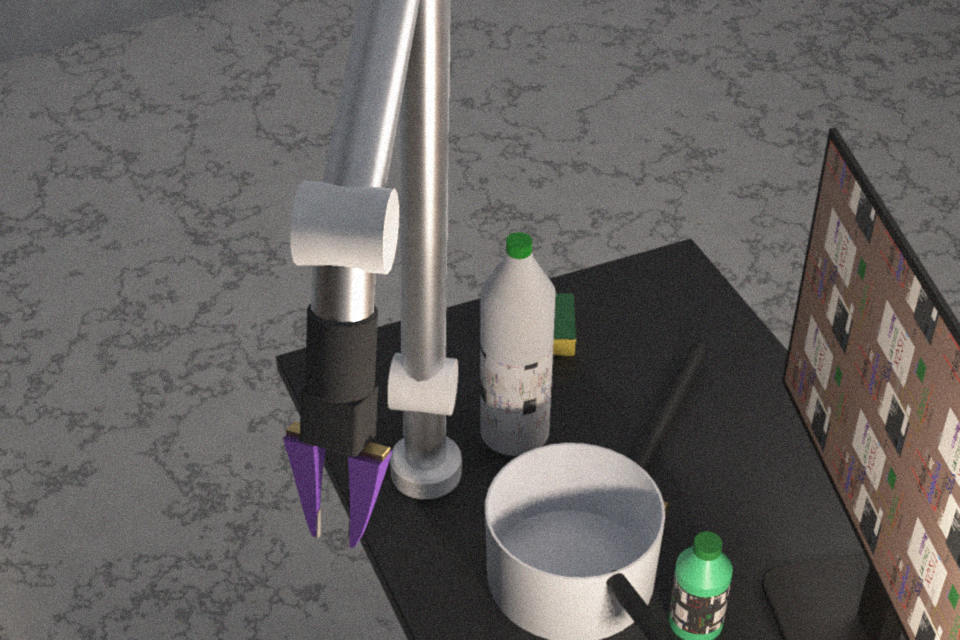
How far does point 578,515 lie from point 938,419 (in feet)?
1.752

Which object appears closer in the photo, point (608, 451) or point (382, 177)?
point (382, 177)

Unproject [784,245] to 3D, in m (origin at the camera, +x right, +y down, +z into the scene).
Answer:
(0.690, -0.169, 3.425)

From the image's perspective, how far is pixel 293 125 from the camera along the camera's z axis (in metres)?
3.777

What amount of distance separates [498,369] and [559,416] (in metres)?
0.176

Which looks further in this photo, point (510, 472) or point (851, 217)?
point (510, 472)

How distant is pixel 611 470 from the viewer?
1764 millimetres

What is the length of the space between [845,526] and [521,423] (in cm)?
40.8

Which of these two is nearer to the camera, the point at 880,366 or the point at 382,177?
the point at 382,177

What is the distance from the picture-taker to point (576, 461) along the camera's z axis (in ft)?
5.815

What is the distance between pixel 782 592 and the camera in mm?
1728

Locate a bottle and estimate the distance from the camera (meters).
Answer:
(700,589), 1.627 meters

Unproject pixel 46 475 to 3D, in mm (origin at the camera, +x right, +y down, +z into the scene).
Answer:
(-831, 298, 2900)

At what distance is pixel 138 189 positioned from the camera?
3579mm

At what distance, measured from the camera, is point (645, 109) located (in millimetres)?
3832

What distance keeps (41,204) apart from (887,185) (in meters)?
1.995

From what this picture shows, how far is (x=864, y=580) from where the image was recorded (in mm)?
1741

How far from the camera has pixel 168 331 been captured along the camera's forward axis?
10.520 feet
